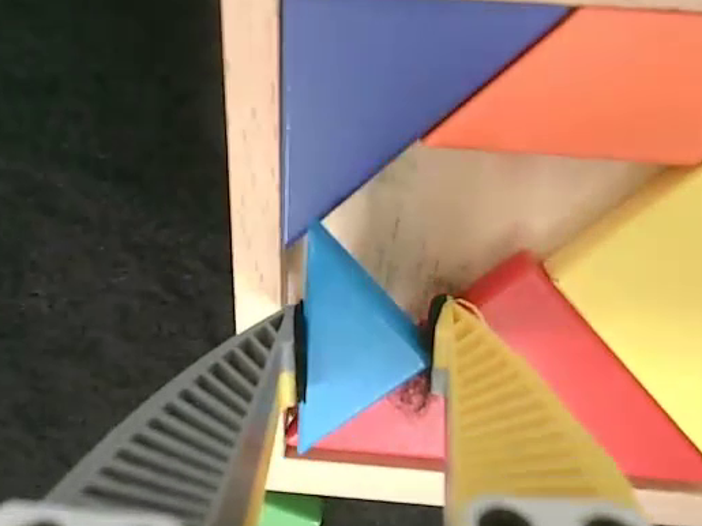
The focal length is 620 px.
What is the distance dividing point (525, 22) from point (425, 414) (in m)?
0.084

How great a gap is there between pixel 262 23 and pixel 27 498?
133 mm

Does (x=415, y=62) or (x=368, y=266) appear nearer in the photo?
(x=415, y=62)

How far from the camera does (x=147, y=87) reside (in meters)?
0.114

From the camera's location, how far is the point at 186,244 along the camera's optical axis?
0.416 feet

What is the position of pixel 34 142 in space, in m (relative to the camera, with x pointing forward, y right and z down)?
(0.120, -0.062, -0.024)

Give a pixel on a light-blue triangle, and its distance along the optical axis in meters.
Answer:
[345, 368], 0.124 meters

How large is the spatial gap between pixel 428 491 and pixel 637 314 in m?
0.063

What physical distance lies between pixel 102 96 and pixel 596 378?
112 mm

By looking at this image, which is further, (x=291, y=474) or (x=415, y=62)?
(x=291, y=474)

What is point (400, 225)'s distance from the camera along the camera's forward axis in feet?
0.408

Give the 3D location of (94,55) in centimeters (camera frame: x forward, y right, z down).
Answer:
(11.2, -4.7, -3.8)

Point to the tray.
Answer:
[250,116]

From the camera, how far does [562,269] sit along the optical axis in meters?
0.120

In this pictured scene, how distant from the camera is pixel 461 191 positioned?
0.395 feet

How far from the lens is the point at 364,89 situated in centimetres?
10.8

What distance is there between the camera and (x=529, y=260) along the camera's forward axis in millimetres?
122

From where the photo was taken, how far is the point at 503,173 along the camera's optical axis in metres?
0.118

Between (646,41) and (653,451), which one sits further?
(653,451)
